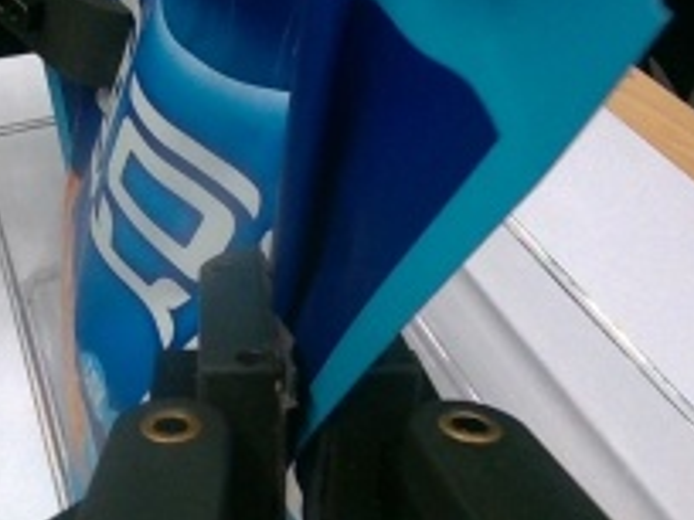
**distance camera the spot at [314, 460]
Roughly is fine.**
8 cm.

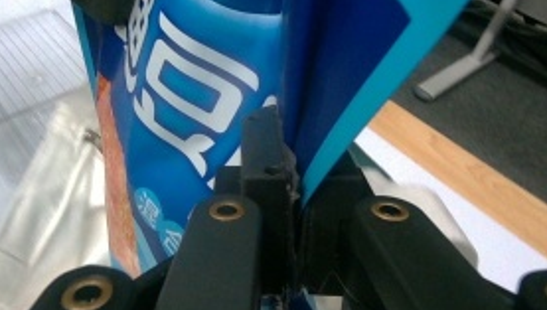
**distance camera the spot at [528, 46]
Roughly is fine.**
178 cm.

